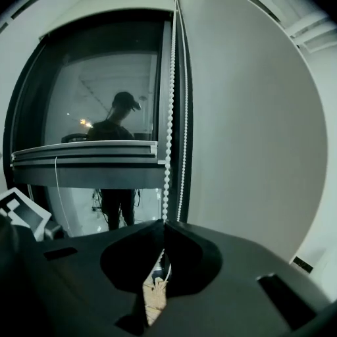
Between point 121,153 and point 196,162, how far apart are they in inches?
7.39

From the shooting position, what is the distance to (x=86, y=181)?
0.783 feet

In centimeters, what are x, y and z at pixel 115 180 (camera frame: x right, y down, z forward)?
(-14.9, 3.5, 25.7)

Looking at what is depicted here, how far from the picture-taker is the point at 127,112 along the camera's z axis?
0.249m

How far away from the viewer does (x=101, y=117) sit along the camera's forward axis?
237mm

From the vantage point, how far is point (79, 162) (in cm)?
21.4

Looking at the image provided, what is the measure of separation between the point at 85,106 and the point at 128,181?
0.277 metres

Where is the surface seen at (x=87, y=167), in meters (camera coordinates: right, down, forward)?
(-0.229, -0.003, 0.234)

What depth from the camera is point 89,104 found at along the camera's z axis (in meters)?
0.224

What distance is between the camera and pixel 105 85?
0.738 feet

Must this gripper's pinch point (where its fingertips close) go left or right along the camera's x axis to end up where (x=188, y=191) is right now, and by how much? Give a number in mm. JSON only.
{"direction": "right", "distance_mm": 64}

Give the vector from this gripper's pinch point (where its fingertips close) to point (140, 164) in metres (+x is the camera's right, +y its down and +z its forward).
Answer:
(-0.066, -0.064, 0.158)

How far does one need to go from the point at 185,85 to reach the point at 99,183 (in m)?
0.359

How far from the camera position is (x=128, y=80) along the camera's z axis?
23.6 cm

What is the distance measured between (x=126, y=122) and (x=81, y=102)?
18.4 centimetres

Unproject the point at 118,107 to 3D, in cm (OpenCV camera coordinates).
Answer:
(-14.3, -17.8, 24.3)

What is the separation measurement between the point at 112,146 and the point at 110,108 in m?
0.122

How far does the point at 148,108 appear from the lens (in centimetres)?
25.7

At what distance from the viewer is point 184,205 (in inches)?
10.10

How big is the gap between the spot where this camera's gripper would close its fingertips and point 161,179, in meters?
0.183

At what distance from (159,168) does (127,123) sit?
0.157 meters
